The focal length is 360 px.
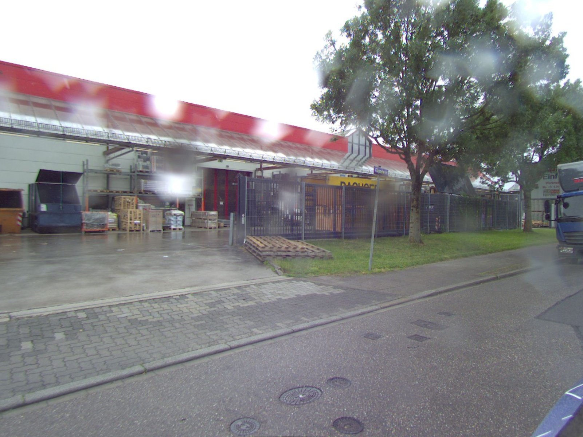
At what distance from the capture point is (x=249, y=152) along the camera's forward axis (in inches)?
1189

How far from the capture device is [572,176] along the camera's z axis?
12.8 metres

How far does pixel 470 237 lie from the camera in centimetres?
1952

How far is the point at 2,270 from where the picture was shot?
7.68 m

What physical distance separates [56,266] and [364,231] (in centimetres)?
1318

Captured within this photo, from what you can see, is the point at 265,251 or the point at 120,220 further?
the point at 120,220

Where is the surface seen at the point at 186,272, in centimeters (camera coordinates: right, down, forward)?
(-233, 115, 803)

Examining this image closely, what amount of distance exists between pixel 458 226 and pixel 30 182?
26.3 meters

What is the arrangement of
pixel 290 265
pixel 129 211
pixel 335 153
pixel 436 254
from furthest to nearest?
pixel 335 153
pixel 129 211
pixel 436 254
pixel 290 265

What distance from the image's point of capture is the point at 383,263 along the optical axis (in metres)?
10.2

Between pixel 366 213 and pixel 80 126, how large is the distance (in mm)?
17967

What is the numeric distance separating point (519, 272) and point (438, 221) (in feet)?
45.2

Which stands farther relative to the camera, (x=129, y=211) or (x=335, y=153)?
(x=335, y=153)

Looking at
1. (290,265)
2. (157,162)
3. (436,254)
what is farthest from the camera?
(157,162)

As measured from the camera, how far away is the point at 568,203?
13383mm

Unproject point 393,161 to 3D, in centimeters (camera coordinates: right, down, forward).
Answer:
(1252, -673, 4459)

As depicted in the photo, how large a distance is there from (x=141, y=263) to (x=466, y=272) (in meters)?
8.51

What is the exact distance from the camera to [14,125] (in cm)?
1644

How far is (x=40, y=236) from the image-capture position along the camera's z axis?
16798 mm

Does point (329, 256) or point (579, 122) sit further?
point (579, 122)

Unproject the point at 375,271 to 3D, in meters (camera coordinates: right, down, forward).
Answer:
(2.14, 1.31, 9.25)

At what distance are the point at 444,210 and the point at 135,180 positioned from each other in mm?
19588

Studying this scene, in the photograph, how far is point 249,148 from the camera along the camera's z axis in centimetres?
3031
